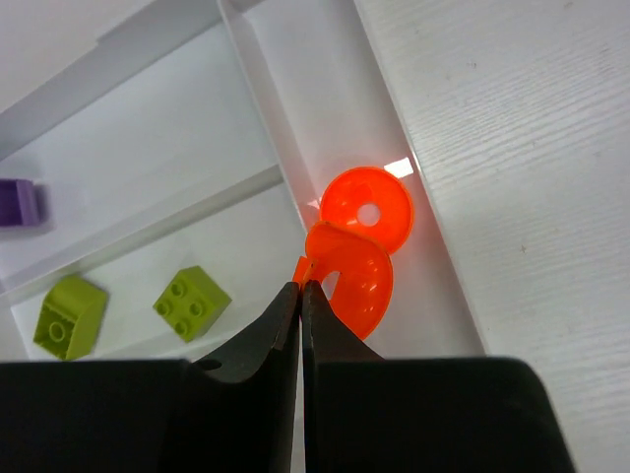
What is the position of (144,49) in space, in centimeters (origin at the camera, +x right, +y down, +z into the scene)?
(-10.1, -11.1, 22.6)

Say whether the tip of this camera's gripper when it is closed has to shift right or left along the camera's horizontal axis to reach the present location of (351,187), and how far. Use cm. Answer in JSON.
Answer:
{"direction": "right", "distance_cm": 2.3}

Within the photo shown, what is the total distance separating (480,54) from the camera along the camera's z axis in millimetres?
194

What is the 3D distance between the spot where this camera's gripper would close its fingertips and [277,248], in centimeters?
8.2

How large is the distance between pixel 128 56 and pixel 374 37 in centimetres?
14.3

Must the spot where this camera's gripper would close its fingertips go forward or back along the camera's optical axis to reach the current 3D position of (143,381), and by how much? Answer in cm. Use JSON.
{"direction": "back", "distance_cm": 11.6}

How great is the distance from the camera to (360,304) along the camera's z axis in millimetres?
168

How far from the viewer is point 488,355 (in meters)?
0.202

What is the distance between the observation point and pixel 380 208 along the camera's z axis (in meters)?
0.196

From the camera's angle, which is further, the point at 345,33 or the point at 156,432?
the point at 345,33

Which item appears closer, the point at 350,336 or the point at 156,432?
the point at 156,432

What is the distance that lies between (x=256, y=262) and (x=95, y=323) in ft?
0.419

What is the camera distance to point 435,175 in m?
0.204

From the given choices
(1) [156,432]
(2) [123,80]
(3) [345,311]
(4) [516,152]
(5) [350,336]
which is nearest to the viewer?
(1) [156,432]

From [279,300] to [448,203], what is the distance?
4.74 inches

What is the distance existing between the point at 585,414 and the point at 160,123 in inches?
11.36

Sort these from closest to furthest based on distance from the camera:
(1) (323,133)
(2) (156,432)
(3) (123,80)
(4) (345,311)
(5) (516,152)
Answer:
(2) (156,432)
(4) (345,311)
(5) (516,152)
(1) (323,133)
(3) (123,80)

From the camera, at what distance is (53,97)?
0.781ft

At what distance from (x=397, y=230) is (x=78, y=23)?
253 millimetres

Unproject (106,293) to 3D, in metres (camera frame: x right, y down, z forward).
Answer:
(-0.145, 0.037, 0.267)

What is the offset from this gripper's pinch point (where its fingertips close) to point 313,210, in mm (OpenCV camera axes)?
(3, -35, 62)

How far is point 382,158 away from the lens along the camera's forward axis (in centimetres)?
20.8

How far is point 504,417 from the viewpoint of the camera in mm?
30

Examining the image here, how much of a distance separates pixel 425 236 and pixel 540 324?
73mm

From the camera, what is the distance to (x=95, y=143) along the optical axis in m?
0.259

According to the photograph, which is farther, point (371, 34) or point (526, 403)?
point (371, 34)

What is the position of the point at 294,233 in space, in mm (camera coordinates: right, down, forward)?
(-13, -4, 224)
